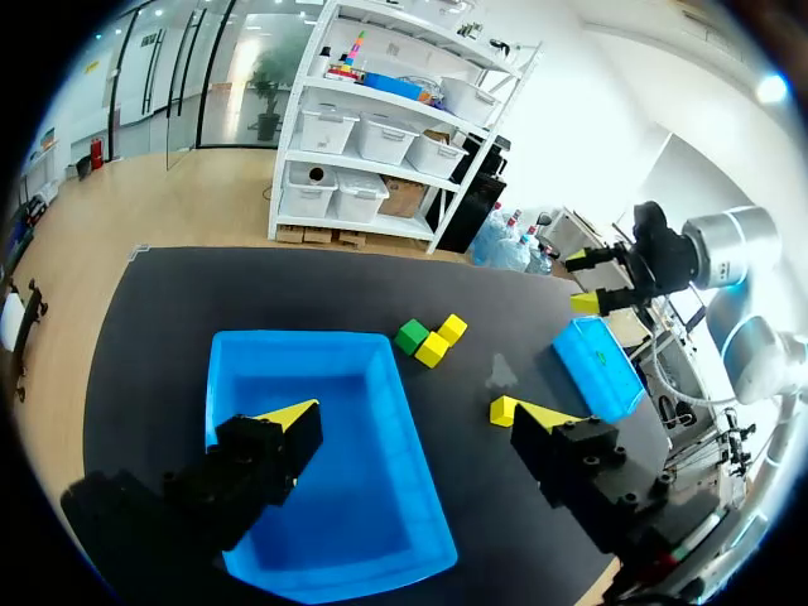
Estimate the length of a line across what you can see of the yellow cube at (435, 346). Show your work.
True size ≈ 4.1 cm
Edges: (423, 363), (442, 337)
Apparent size = √((442 - 423)² + (363 - 337)²) = 32 px
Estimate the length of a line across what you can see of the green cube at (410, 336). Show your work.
True size ≈ 4.1 cm
Edges: (400, 347), (422, 324)
Apparent size = √((422 - 400)² + (347 - 324)²) = 32 px
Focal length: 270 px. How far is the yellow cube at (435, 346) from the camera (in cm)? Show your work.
Distance from the camera = focal length · true size / apparent size = 270 · 4.1 / 32 = 34.6 cm
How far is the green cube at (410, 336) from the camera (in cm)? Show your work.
Distance from the camera = focal length · true size / apparent size = 270 · 4.1 / 32 = 34.6 cm
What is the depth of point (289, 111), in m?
0.895
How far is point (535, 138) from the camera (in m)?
1.944
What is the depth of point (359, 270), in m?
0.418
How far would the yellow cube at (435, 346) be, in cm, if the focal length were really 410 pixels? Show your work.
Distance from the camera = focal length · true size / apparent size = 410 · 4.1 / 32 = 52.5 cm
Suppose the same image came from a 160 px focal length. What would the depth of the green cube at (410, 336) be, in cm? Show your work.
Distance from the camera = focal length · true size / apparent size = 160 · 4.1 / 32 = 20.5 cm
